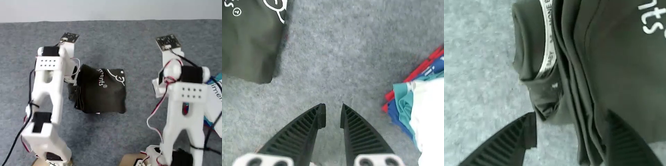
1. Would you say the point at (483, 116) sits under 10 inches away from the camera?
Yes.
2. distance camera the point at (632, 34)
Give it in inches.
About 6.2 inches from the camera.
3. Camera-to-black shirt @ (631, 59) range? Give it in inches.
Roughly 6.3 inches.
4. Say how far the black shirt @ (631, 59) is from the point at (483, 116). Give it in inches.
Just about 5.3 inches.
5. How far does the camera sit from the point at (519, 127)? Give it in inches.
It's 4.6 inches away.
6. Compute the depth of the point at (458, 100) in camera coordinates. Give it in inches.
Roughly 7.8 inches from the viewpoint.
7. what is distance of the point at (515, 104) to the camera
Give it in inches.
8.0 inches from the camera.
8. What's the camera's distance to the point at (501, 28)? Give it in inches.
Close to 7.1 inches.
